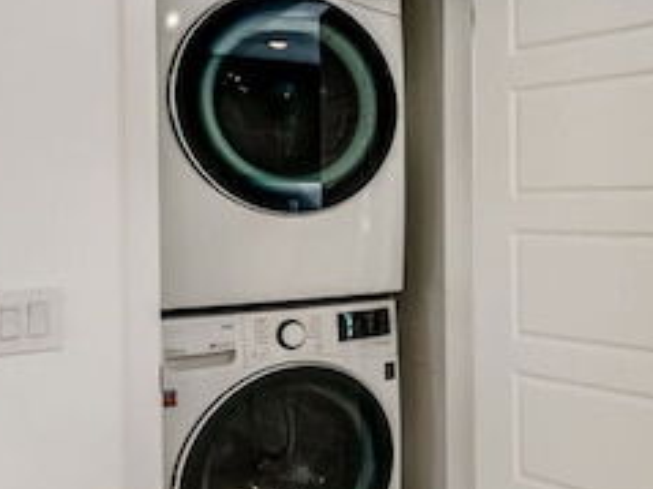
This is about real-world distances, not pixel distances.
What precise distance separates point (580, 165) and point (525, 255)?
280 mm

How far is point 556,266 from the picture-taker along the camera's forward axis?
2051mm

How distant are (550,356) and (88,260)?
3.47 feet

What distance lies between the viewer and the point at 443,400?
8.87 ft

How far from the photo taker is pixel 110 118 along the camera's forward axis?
6.10 ft

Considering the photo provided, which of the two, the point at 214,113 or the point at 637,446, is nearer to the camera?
the point at 637,446

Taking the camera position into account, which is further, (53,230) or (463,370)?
(463,370)

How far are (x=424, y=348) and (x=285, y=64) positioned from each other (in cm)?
100

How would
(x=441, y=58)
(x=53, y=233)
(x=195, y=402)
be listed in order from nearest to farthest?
(x=53, y=233), (x=195, y=402), (x=441, y=58)

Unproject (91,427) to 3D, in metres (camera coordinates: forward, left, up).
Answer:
(1.84, 0.46, -0.37)

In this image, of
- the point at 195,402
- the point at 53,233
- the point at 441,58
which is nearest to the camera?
the point at 53,233

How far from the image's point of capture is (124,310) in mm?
1872

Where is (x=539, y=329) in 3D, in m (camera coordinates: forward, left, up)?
(2.10, -0.53, -0.21)

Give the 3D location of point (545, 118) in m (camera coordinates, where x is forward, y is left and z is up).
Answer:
(2.07, -0.53, 0.31)

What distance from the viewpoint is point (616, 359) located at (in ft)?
6.24

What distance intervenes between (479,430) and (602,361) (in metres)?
0.47

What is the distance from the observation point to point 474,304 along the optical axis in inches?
91.3

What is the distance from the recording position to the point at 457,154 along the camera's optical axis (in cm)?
242

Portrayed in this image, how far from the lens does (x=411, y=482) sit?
2.91 m

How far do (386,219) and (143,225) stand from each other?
85 centimetres

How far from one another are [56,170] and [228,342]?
2.30ft

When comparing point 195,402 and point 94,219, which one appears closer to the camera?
point 94,219

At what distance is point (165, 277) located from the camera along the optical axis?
7.36 ft
